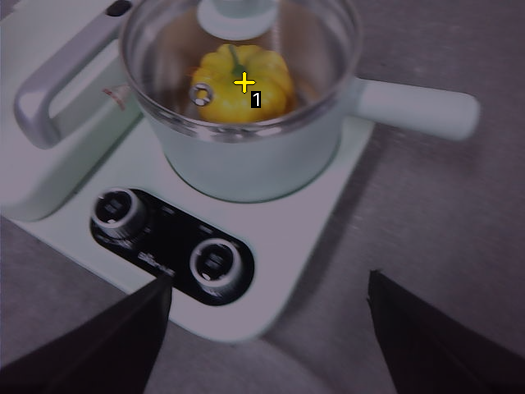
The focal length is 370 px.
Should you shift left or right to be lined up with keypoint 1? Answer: left
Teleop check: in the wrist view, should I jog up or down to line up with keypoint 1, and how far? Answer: 5.1 cm up
